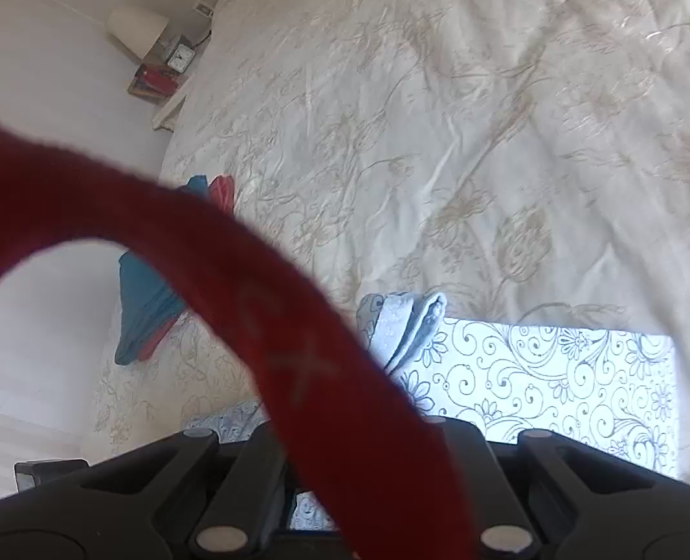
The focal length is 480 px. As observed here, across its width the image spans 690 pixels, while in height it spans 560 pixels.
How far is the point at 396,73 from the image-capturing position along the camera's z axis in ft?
1.804

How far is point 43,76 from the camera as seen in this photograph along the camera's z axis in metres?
1.562

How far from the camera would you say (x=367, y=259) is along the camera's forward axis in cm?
46.9

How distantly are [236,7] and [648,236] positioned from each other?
140.3cm

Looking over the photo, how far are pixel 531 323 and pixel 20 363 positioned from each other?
5.085ft

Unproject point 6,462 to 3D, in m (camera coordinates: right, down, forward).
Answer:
(-1.090, 0.577, 1.192)

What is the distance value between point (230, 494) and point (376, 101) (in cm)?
55.0

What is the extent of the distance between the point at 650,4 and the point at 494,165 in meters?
0.217

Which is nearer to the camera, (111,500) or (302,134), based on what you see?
(111,500)

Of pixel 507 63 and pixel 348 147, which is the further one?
pixel 348 147

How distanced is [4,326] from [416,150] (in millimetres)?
1446

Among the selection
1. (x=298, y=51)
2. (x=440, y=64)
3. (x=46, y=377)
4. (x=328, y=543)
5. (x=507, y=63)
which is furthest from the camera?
(x=46, y=377)

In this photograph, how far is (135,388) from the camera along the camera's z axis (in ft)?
2.558

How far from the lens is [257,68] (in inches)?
36.11

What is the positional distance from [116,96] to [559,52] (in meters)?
1.924

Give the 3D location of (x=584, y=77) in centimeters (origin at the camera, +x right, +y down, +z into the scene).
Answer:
(19.9, -17.1, 34.6)

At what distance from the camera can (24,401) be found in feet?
4.213

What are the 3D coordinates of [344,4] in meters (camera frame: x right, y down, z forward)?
(-0.004, -0.484, 0.755)

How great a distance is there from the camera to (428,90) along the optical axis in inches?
19.42

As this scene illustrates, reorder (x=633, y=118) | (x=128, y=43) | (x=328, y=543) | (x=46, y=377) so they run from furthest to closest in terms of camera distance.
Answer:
(x=128, y=43)
(x=46, y=377)
(x=633, y=118)
(x=328, y=543)

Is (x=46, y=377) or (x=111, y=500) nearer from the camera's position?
(x=111, y=500)

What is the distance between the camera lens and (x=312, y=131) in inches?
25.38

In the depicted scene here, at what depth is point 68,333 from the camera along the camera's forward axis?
142.8 cm
